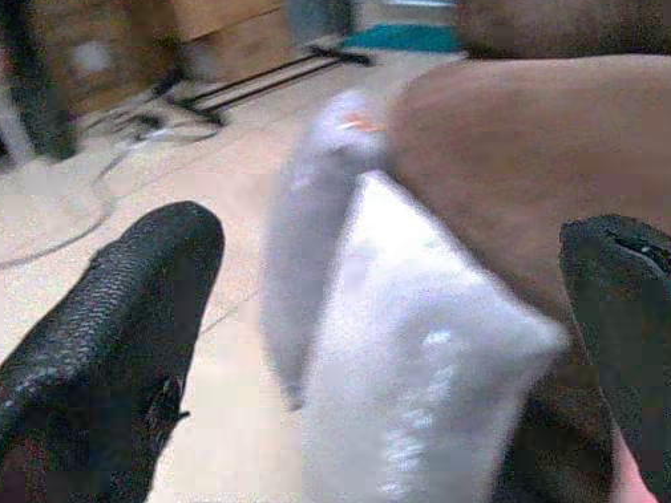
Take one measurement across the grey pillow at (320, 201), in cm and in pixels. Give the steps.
Real size ≈ 40.7 cm
Edge pixels: (268, 354), (358, 93)
Size in the image = √((358 - 268)² + (354 - 93)²) = 276 px
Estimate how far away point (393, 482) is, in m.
0.399
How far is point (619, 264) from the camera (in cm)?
8.0
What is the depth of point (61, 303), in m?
0.066
